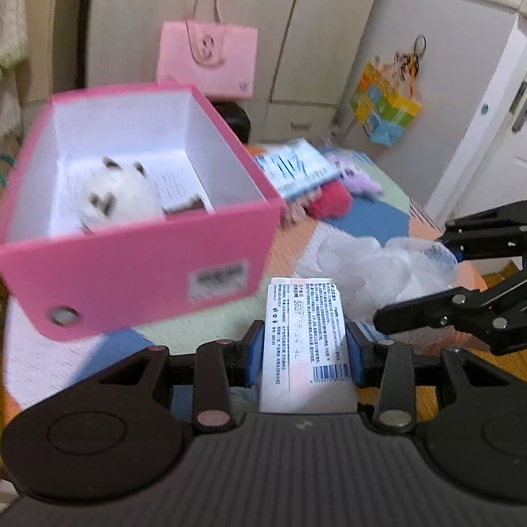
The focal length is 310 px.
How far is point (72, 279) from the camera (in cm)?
15.8
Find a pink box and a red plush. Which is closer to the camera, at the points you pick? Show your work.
Pink box: pixel (78, 283), depth ≈ 16.2 cm
Red plush: pixel (334, 203), depth ≈ 38.5 cm
Comparison: 16.2 < 38.5
Closer to the camera: pink box
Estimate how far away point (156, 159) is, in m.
0.391
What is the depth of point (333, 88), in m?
1.201
